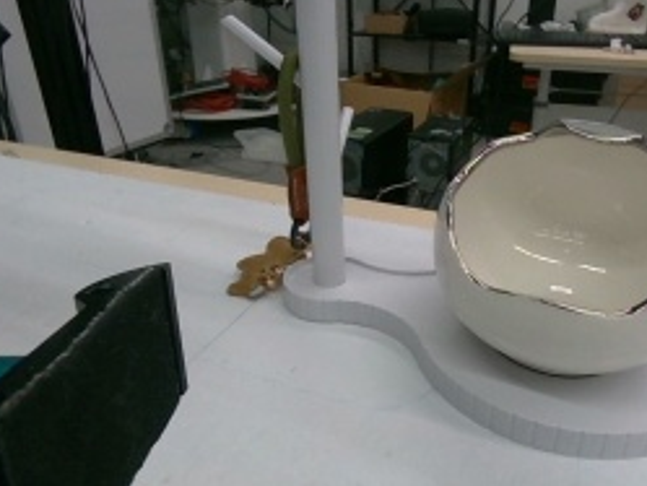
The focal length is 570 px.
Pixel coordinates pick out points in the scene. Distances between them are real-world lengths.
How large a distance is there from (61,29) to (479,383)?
1.43 metres

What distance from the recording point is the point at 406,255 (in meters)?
0.41

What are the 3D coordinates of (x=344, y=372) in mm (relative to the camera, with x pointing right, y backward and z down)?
(12, -297, 69)

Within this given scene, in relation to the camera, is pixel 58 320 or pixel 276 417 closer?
pixel 276 417

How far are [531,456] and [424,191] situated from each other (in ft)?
5.23

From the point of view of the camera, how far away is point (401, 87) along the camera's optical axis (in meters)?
2.75

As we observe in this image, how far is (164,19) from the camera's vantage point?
3.00 meters

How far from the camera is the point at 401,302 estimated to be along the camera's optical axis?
33.0 centimetres

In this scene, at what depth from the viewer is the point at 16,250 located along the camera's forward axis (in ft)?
1.46

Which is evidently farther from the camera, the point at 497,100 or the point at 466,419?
the point at 497,100

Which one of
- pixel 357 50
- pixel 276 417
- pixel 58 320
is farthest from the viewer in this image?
pixel 357 50

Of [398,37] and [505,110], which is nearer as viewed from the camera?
[505,110]

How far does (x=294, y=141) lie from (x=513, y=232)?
134 millimetres

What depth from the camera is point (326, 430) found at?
0.859 feet

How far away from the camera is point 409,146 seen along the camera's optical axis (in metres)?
1.77

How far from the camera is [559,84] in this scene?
2382 millimetres

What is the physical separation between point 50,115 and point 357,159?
798 mm

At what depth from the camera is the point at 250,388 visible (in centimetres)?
29.1

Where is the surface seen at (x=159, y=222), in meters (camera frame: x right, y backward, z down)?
(-0.131, -0.478, -0.016)

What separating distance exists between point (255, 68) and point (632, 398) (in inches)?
123.65

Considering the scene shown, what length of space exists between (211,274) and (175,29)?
9.768 ft

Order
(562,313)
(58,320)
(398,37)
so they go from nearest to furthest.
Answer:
(562,313) < (58,320) < (398,37)

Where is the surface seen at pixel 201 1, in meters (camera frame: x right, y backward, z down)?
(-0.590, -2.904, -1.191)
